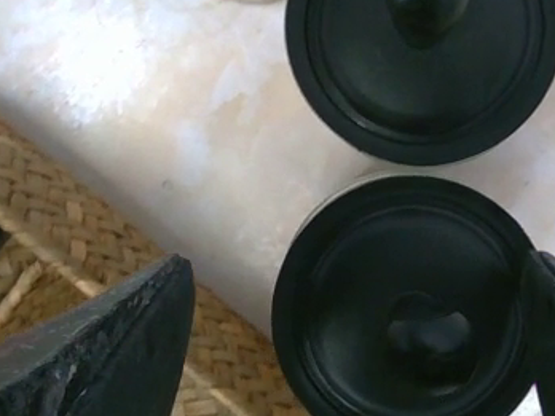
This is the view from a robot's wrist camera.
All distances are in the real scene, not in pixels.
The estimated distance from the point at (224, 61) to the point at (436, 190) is 141 mm.
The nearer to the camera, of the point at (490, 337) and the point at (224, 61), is the point at (490, 337).
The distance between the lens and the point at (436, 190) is 150 mm.
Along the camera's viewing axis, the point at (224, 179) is 272 mm out.
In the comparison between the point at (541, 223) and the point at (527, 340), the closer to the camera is the point at (527, 340).
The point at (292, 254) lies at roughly 156 mm from the camera.
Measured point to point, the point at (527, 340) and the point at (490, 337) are 8 mm apart.
